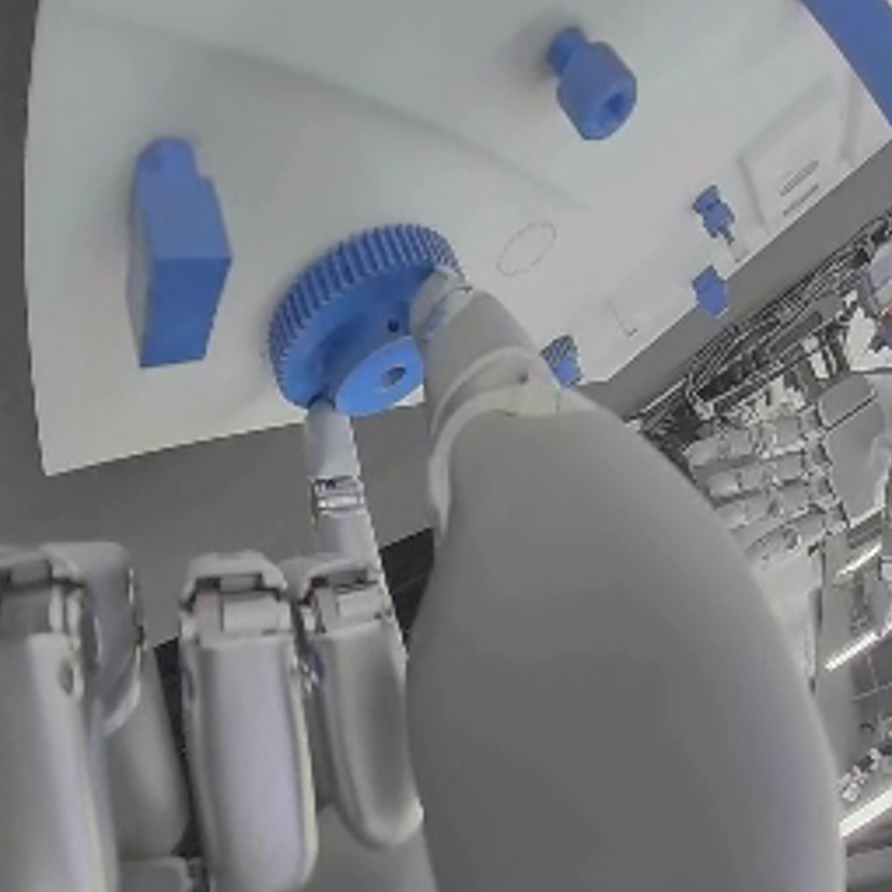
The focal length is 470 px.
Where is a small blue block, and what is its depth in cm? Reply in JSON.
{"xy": [180, 250], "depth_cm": 5.8}
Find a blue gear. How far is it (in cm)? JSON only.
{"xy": [344, 327], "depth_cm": 12.4}
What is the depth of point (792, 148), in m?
0.154
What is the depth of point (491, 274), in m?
0.158
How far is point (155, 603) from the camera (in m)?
0.264
